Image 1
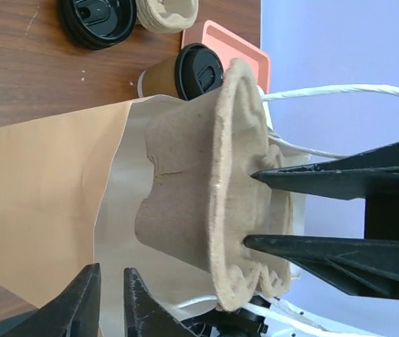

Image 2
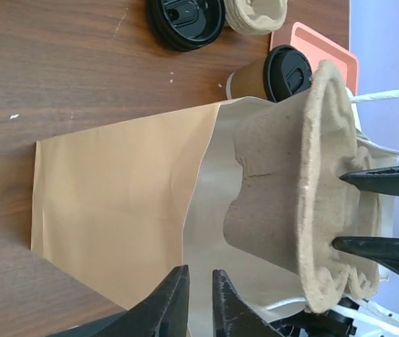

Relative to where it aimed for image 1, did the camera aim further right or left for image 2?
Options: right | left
left
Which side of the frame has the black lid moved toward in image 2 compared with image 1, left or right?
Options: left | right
right
